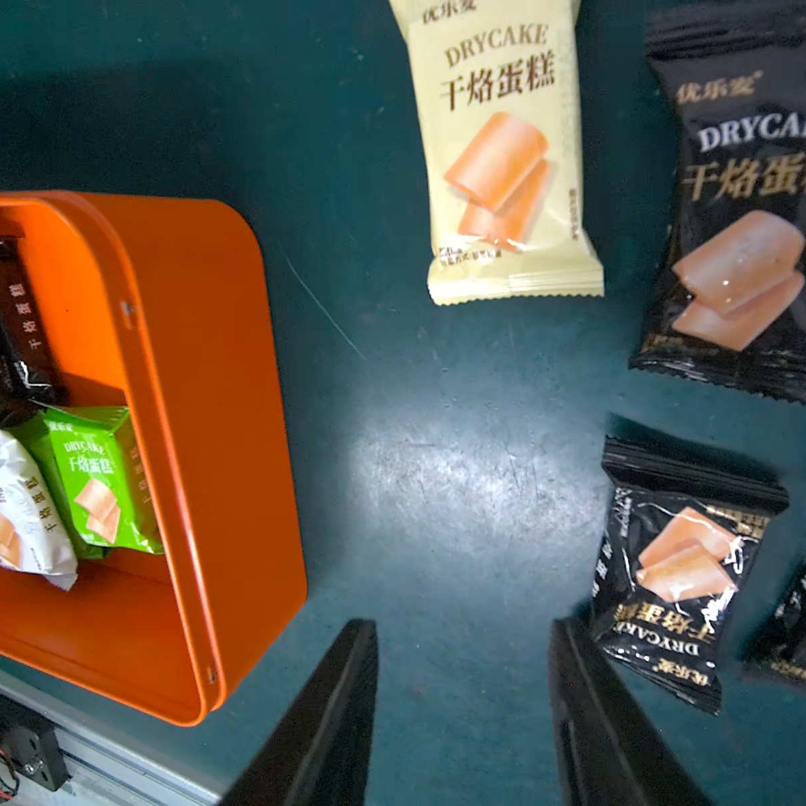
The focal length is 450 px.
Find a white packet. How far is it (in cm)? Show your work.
Pixel: (494, 52)
Endpoints: (425, 155), (579, 139)
Apparent size = sqrt((579 - 425)**2 + (155 - 139)**2) = 155 px
Real size ~ 4.3 cm
Depth = focal length * real size / apparent size = 450 * 4.3 / 155 = 12.5 cm
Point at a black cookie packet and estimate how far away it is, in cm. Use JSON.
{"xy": [19, 326], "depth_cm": 21.3}
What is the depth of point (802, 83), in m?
0.096
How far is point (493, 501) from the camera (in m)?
0.176
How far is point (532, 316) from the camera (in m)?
0.151
